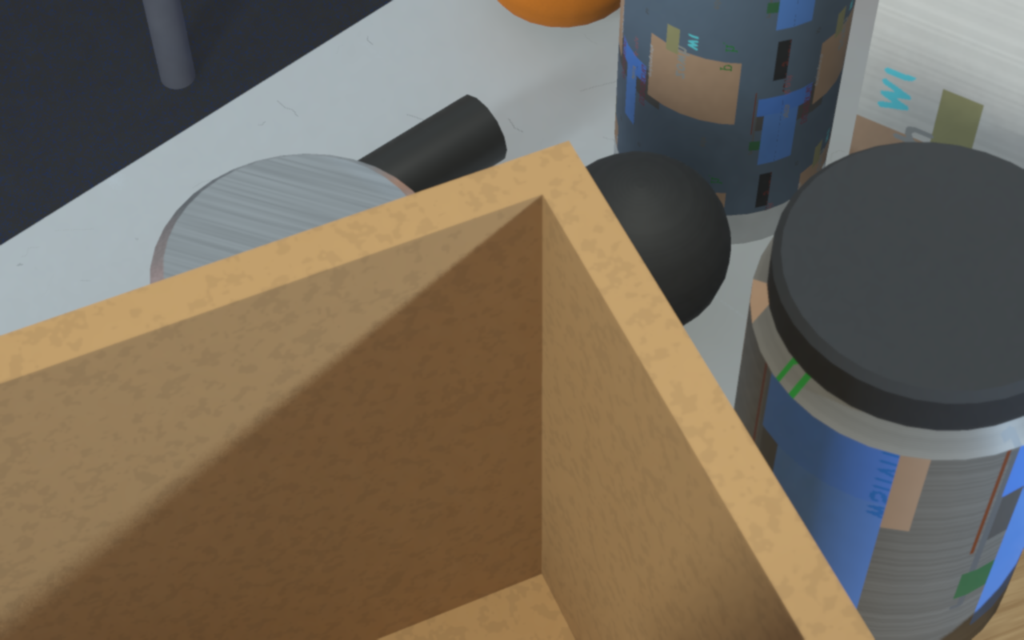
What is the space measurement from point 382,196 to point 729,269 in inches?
6.35

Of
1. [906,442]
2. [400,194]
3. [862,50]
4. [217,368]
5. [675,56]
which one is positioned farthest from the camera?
[862,50]

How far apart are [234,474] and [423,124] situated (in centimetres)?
20.7

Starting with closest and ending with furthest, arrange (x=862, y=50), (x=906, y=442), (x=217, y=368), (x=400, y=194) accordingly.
1. (x=217, y=368)
2. (x=906, y=442)
3. (x=400, y=194)
4. (x=862, y=50)

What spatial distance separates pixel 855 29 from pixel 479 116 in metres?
0.147

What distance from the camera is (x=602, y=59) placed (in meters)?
0.669

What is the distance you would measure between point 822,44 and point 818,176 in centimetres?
11.0

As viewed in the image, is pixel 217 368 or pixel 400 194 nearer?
pixel 217 368

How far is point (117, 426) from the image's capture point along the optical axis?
0.409 m

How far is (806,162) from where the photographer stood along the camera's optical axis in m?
0.601

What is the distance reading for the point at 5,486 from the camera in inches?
16.09

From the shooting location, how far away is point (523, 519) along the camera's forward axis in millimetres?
516

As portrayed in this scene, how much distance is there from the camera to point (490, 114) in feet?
2.041

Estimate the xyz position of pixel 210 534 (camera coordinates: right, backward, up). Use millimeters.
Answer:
(-72, -457, -51)

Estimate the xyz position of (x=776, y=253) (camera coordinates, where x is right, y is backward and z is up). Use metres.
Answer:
(0.061, -0.447, 0.015)

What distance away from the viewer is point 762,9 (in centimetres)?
53.5

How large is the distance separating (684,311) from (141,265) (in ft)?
0.582

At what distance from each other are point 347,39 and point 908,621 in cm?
29.7

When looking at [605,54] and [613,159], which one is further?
[605,54]

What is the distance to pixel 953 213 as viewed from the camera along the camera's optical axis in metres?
0.452

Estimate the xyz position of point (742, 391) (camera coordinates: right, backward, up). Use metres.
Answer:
(0.057, -0.481, -0.018)

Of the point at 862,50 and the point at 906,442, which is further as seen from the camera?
the point at 862,50

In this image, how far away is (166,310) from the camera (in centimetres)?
39.3
